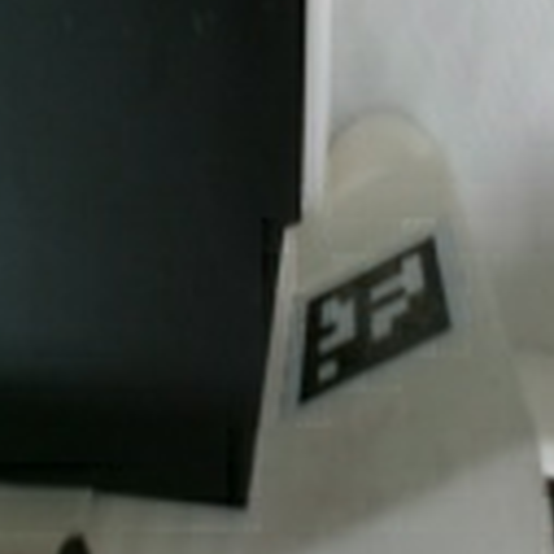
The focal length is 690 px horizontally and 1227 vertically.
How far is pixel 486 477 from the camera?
64 mm

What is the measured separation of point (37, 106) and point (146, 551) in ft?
0.20

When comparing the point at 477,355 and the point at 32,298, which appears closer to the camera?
the point at 477,355

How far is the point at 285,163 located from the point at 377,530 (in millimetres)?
91

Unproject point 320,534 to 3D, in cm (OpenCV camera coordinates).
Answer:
(0.4, 1.4, 6.8)

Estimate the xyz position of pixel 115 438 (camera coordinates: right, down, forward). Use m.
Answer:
(-0.038, 0.022, 0.169)

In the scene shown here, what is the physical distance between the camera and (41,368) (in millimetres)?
167

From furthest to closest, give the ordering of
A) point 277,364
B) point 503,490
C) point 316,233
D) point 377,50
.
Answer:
1. point 377,50
2. point 316,233
3. point 277,364
4. point 503,490

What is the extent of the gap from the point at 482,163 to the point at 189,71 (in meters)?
0.06

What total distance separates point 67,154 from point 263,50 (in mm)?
46

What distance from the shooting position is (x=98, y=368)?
166 millimetres

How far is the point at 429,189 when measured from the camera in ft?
0.38

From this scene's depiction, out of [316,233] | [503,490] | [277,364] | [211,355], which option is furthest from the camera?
[211,355]

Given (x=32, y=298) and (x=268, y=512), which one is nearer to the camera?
(x=268, y=512)

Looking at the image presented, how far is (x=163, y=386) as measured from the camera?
6.49 inches

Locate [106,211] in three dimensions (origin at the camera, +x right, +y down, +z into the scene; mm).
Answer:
(-38, -8, 158)

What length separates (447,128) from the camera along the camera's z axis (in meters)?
0.14

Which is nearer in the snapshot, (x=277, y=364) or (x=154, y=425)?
(x=277, y=364)

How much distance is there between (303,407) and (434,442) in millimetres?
20

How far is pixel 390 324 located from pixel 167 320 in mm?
82

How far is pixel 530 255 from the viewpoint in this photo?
0.15 metres

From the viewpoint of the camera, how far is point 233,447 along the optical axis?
166 millimetres

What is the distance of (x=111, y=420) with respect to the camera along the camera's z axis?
168 mm
